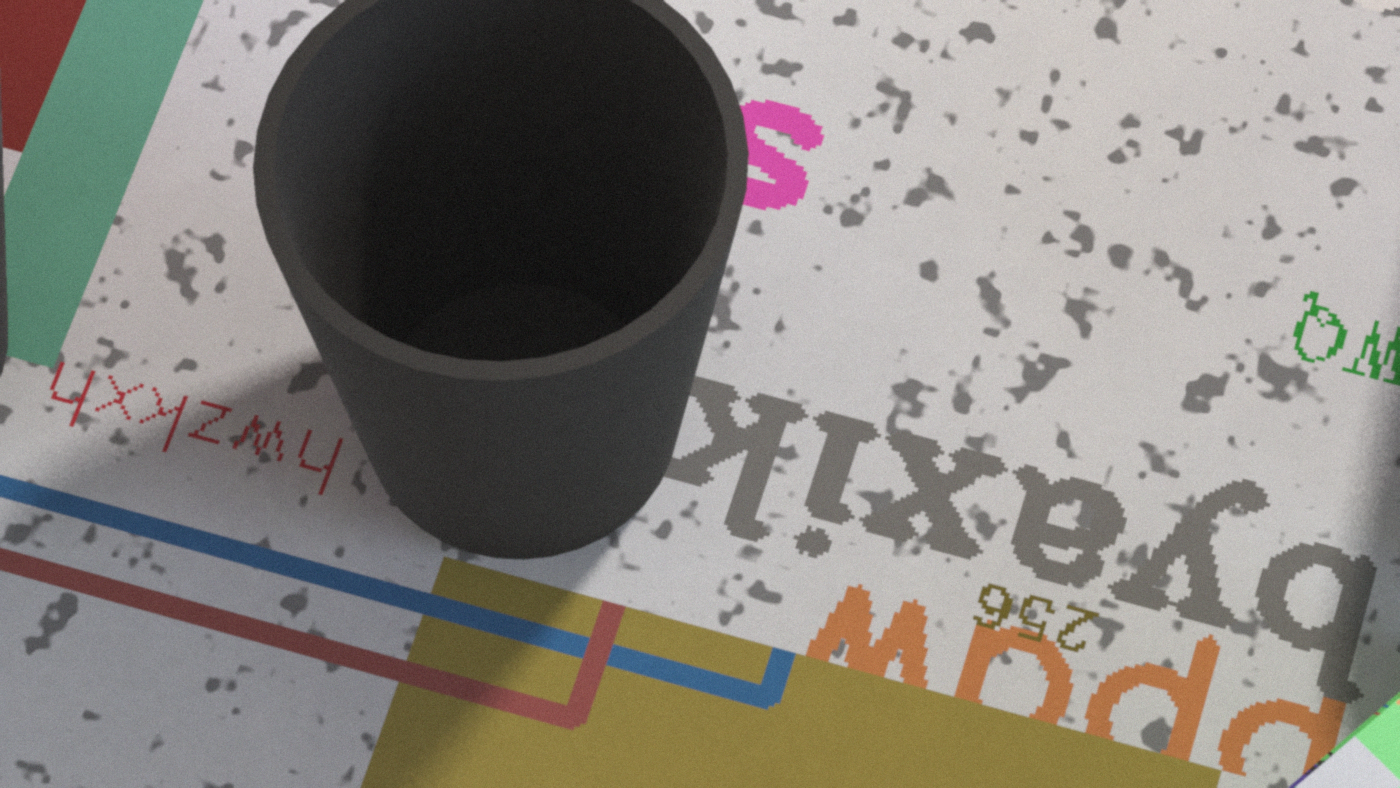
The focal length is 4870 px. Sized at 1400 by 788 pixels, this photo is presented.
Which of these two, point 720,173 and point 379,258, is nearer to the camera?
point 720,173

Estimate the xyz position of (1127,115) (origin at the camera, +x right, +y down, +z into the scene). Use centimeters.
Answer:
(6.9, -4.5, 78.9)

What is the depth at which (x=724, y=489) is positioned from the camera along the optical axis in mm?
759

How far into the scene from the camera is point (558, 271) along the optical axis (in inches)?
30.20

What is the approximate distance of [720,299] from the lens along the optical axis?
30.48 inches

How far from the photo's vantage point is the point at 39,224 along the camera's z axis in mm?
781

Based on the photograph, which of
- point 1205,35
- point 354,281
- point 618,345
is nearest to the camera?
point 618,345

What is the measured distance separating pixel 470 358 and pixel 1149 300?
0.11m

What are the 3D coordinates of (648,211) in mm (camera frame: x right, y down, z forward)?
(-8, -28, 739)

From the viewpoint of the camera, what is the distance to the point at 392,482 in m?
0.74

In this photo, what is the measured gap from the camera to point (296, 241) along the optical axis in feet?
2.30

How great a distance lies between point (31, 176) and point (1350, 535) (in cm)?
21.9

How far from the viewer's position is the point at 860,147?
78.7cm

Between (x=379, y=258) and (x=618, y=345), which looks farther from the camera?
(x=379, y=258)

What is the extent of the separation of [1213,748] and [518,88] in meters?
0.14

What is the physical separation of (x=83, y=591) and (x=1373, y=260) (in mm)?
211

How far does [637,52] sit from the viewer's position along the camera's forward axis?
0.71 m
